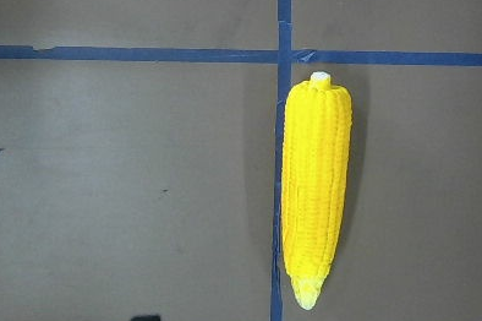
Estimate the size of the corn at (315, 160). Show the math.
Actual size ≈ 19.0 cm
Opposite edges: (306, 309), (321, 73)
Size in the image = √((321 - 306)² + (309 - 73)²) = 236 px
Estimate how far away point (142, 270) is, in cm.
47.0
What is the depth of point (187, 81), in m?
0.438
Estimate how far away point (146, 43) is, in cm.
43.1
